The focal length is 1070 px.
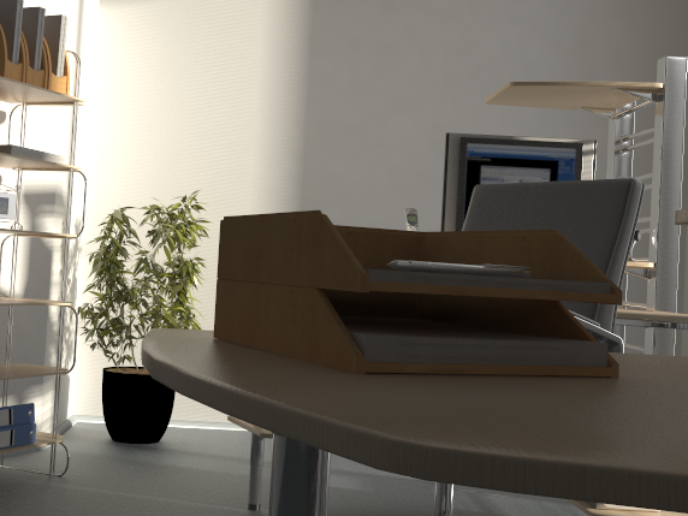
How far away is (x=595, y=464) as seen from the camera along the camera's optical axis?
432 mm

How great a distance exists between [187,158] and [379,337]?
4.59m

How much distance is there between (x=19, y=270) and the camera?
4211 millimetres

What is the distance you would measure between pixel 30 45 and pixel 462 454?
11.7 ft

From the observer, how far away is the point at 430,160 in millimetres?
5336

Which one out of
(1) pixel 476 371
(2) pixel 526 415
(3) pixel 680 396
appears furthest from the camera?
(1) pixel 476 371

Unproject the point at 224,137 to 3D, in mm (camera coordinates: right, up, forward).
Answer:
(-594, 597, 5253)

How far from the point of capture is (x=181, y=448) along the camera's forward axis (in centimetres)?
462

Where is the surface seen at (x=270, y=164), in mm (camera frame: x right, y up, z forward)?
(-368, 466, 5272)

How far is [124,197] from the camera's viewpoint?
205 inches

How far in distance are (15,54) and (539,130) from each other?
2.76 meters

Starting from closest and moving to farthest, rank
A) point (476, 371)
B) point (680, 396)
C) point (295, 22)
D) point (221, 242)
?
point (680, 396)
point (476, 371)
point (221, 242)
point (295, 22)

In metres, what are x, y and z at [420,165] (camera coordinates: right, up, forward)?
(0.38, 0.46, 5.33)

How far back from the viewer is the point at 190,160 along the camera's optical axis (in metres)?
5.24

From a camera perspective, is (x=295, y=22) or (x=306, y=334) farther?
(x=295, y=22)

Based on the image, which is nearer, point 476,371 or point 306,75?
point 476,371

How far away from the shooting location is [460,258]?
104 centimetres

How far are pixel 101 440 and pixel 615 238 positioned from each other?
2.97 metres

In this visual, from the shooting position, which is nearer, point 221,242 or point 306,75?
point 221,242

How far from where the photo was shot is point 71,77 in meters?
4.59

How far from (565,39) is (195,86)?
1875 millimetres

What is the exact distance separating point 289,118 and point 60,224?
51.8 inches

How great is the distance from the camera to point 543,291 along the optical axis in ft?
2.64
